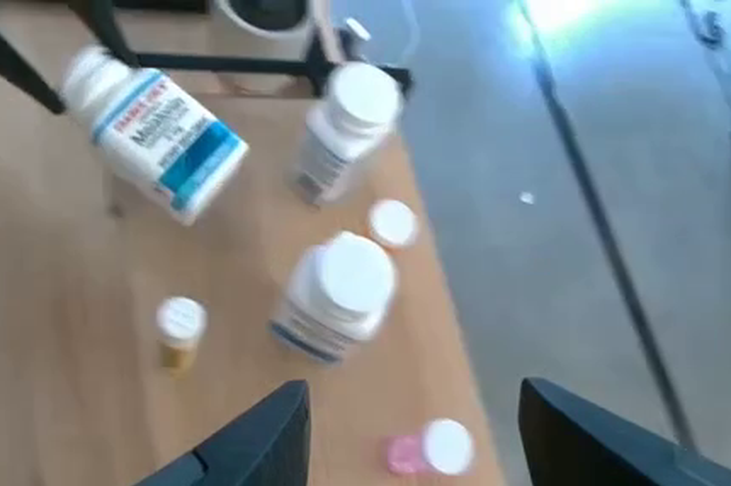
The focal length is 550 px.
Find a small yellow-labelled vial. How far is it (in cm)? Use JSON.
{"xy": [181, 313], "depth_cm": 23.3}
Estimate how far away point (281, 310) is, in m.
0.294
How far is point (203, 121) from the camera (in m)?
0.283
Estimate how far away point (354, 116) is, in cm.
28.7
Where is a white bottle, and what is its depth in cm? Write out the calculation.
Location: (169, 146)
Edge pixels: (69, 66), (220, 188)
Apparent size = sqrt((220 - 69)^2 + (188 - 66)^2) = 194 px
Real size: about 9.6 cm
Distance from the camera = focal length * real size / apparent size = 550 * 9.6 / 194 = 27.2 cm
